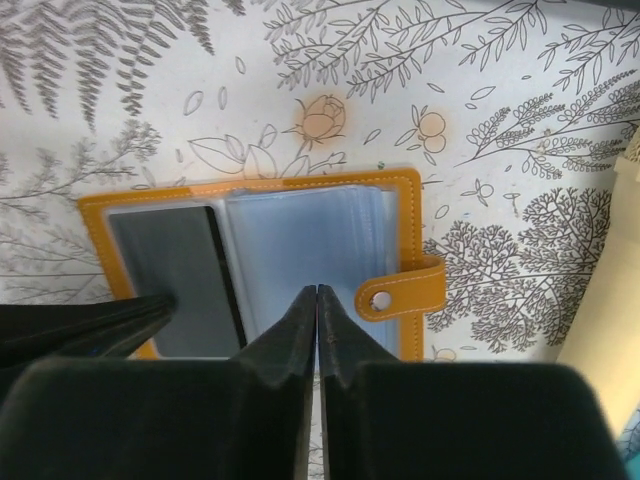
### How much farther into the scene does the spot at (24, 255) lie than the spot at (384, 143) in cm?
4.4 cm

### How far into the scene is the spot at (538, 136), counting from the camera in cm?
15.5 cm

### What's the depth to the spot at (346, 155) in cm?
16.7 cm

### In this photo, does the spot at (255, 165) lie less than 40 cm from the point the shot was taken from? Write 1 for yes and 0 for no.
1

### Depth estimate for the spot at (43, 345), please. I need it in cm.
13.7 cm

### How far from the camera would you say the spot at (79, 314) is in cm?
15.3 cm

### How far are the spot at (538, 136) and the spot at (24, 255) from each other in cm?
25.6 cm

